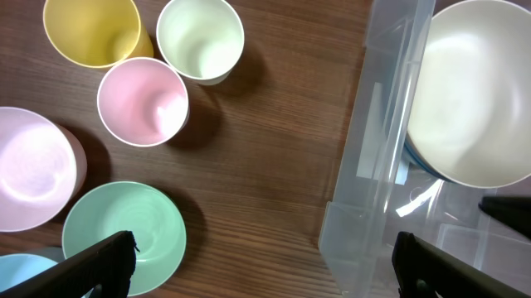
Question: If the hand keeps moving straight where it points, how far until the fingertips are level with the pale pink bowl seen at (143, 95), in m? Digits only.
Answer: 0.225

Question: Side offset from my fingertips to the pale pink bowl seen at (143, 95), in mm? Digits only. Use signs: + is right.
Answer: -137

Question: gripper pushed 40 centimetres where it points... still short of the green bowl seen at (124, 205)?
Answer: no

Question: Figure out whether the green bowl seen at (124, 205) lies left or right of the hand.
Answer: left

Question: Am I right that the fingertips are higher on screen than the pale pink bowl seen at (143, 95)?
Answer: no

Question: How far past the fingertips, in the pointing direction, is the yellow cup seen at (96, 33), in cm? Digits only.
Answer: 23.2

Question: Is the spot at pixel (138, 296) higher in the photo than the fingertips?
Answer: no

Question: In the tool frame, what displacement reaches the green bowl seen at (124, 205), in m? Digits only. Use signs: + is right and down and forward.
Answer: -0.163, 0.123, 0.180

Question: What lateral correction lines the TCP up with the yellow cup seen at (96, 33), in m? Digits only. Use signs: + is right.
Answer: -0.176

